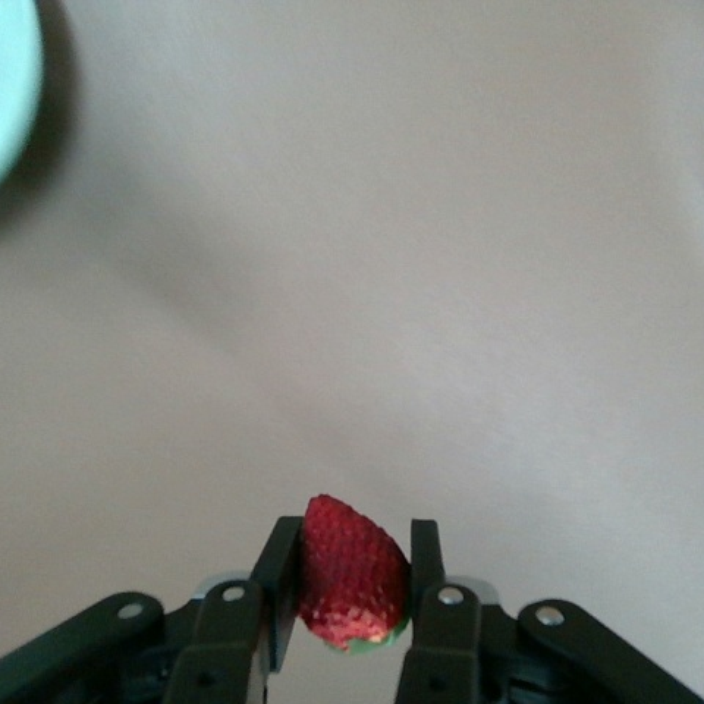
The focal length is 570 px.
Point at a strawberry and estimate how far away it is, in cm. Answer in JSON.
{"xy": [355, 571], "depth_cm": 13.5}
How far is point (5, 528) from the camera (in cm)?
33.6
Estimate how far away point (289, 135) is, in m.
0.315
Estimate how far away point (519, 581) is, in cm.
39.0
